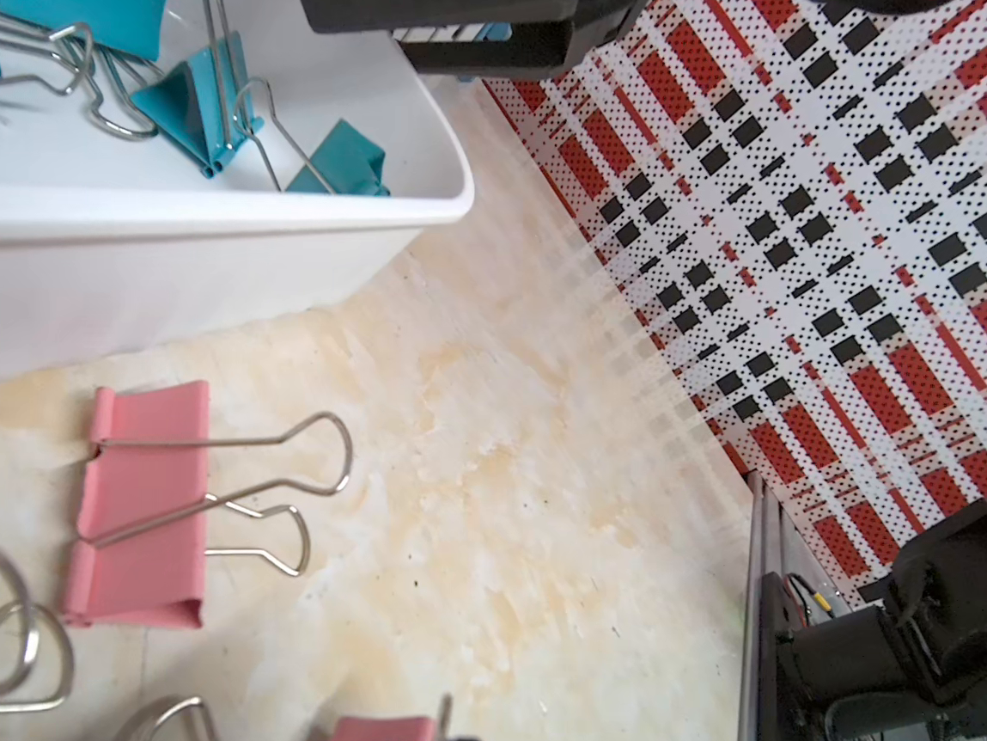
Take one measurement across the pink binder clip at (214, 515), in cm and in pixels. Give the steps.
Physical size ≈ 5.8 cm
Endpoints: (83, 494), (307, 530)
Apparent size = √((307 − 83)² + (530 − 494)²) = 227 px
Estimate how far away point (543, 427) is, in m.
0.310
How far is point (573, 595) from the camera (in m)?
0.250
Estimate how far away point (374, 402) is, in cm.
21.5
